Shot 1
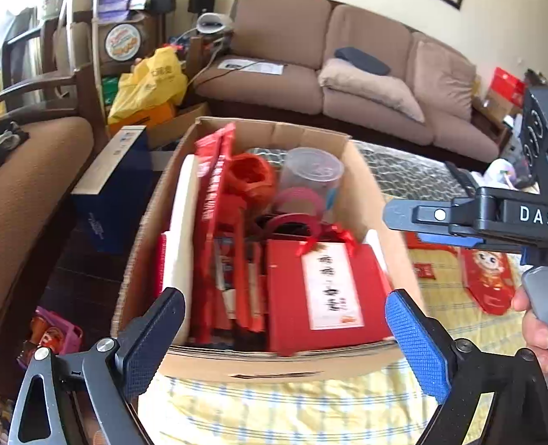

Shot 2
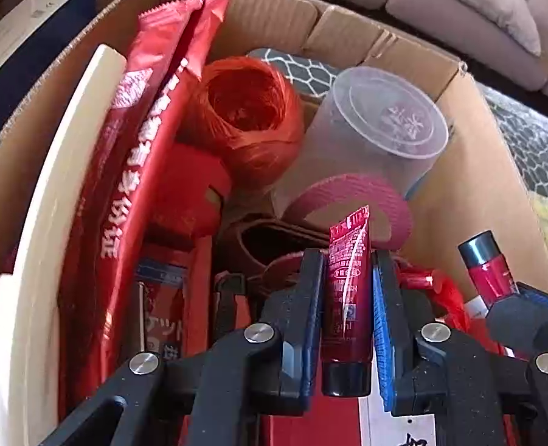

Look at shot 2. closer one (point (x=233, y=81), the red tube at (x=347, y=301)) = the red tube at (x=347, y=301)
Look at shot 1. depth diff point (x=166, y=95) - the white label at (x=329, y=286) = 64.5 cm
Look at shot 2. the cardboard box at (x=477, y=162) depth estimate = 22.3 cm
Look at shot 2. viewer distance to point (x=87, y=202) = 12.5 cm
